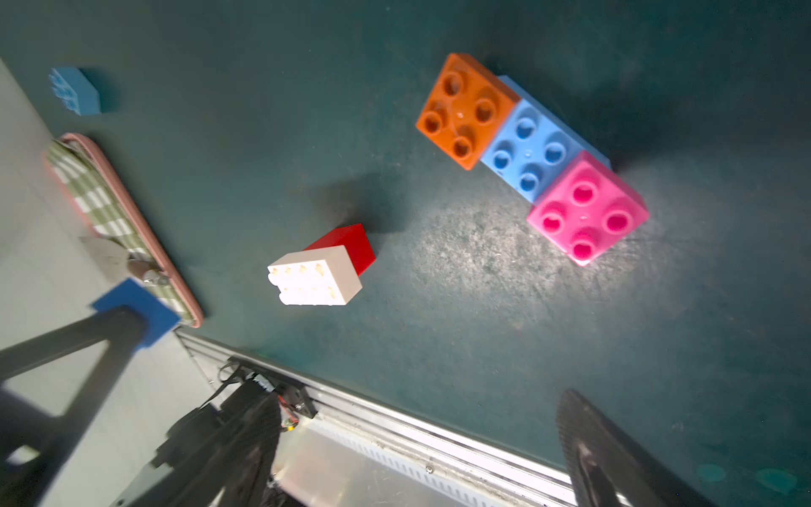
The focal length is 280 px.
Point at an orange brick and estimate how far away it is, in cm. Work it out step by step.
Pixel: (471, 102)
Endpoints: (433, 88), (496, 132)
Apparent size = √((496 − 433)² + (132 − 88)²) = 77 px
Actual size ≈ 3.2 cm
Depth = focal length × actual size ÷ apparent size = 280 × 3.2 ÷ 77 = 11.6 cm
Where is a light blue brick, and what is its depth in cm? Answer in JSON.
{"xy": [536, 145], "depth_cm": 13.0}
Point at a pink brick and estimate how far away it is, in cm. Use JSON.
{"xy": [589, 210], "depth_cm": 11.4}
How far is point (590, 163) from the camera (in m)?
0.110
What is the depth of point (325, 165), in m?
0.219
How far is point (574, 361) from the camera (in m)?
0.193
